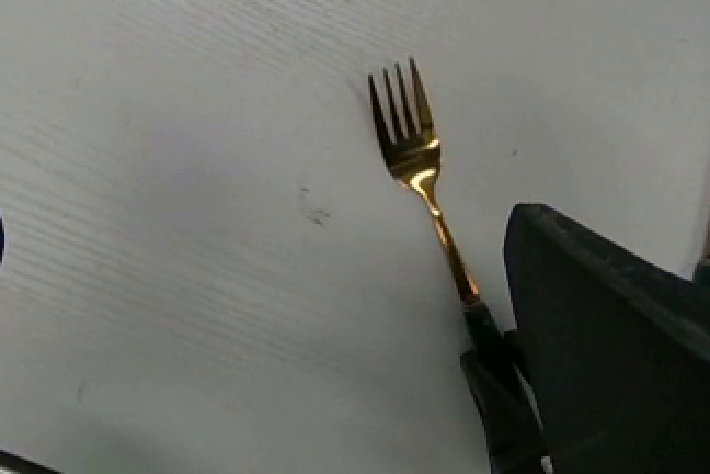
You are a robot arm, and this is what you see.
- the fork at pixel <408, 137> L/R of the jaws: right
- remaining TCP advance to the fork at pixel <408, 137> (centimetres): 13
